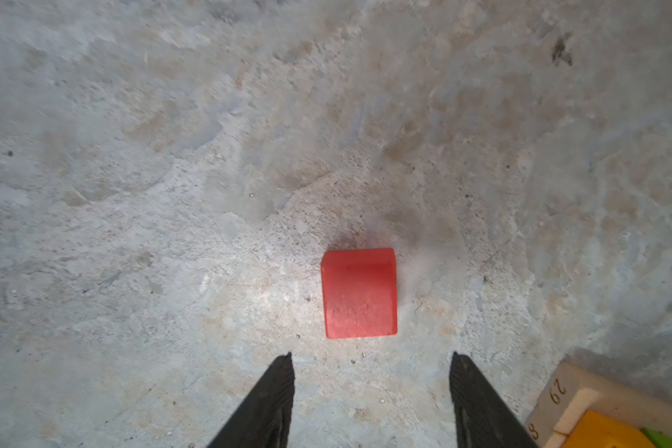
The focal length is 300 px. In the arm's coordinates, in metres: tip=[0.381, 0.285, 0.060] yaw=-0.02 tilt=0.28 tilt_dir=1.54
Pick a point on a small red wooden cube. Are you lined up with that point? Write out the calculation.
Small red wooden cube: pixel (358, 292)
Going straight down, the gripper lands at: (367, 324)
Gap right in the image ~ -0.003 m
Gap up in the image ~ 0.013 m
Image right, in the arm's axes = (cos(yaw), sin(yaw)) = (cos(-0.02), sin(-0.02)) = (1.000, -0.020)
Image up, in the arm's axes = (-sin(yaw), cos(yaw)) = (0.020, 1.000)
Move = gap right * image right + gap up * image up = -0.003 * (1.000, -0.020) + 0.013 * (0.020, 1.000) = (-0.003, 0.013) m
Goal = tip + move = (0.381, 0.285) + (-0.003, 0.013) = (0.378, 0.298) m
Length of the move = sqrt((-0.003)**2 + 0.013**2) = 0.013 m
Lined up (within 0.02 m)? 0.013 < 0.02, so yes
